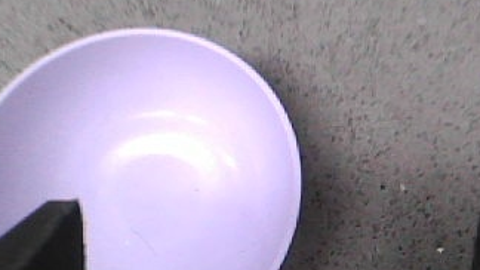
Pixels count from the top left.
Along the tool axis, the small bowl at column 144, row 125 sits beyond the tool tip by 202 millimetres.
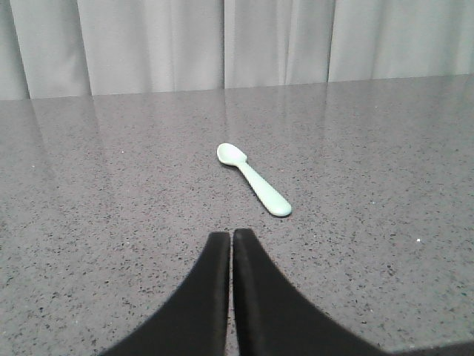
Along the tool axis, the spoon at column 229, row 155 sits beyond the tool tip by 305 millimetres.
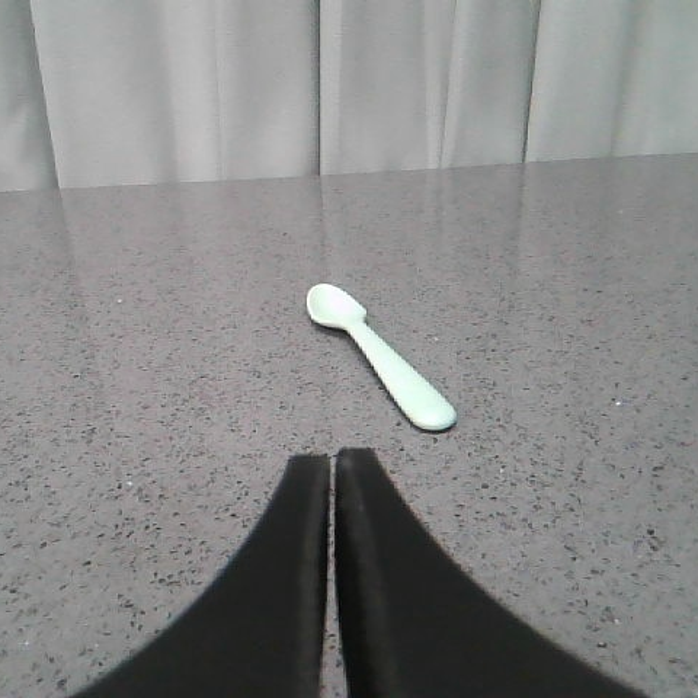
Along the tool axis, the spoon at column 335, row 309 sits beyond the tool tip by 297 millimetres.
